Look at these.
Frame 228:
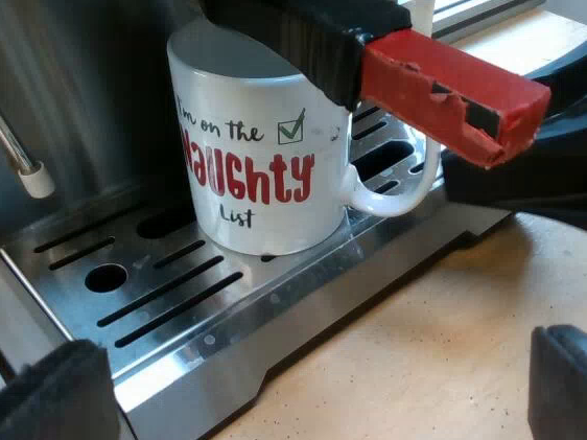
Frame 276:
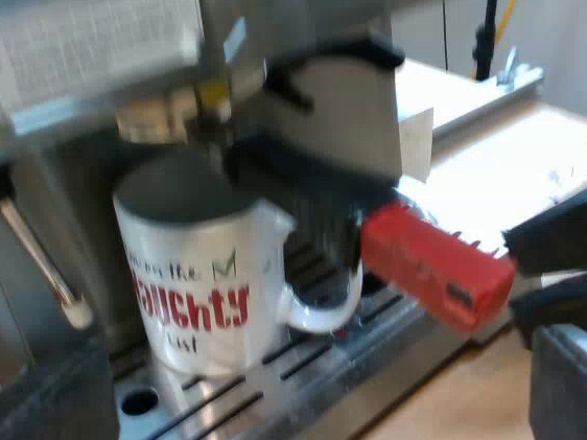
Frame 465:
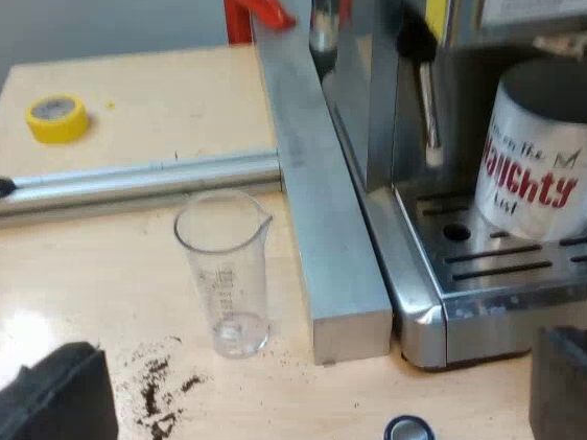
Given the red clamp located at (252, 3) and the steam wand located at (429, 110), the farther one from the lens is the red clamp.
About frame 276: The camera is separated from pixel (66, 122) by 19 cm.
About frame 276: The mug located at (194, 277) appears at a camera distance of 30 cm.
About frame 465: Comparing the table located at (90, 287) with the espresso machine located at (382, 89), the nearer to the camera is the espresso machine.
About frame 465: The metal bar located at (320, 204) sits 47 cm from the camera.
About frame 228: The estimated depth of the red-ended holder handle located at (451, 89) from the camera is 15 cm.
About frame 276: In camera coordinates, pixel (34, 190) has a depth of 31 cm.
